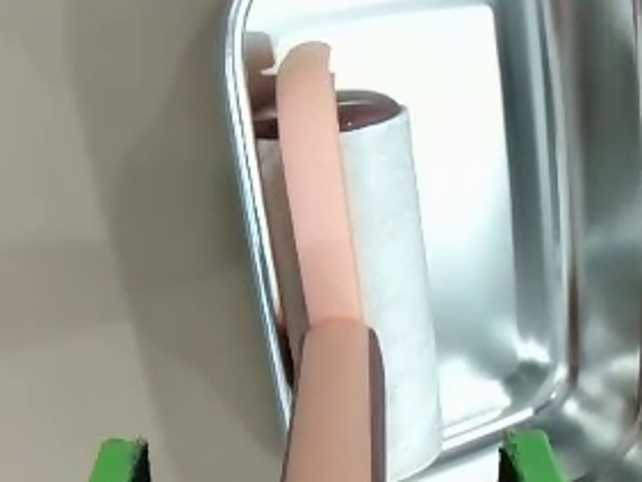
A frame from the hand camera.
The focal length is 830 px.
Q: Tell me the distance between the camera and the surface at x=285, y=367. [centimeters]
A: Looks like 19.2 cm.
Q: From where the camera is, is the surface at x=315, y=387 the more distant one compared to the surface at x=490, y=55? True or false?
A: false
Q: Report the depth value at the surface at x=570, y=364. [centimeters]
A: Somewhere near 28.2 cm.
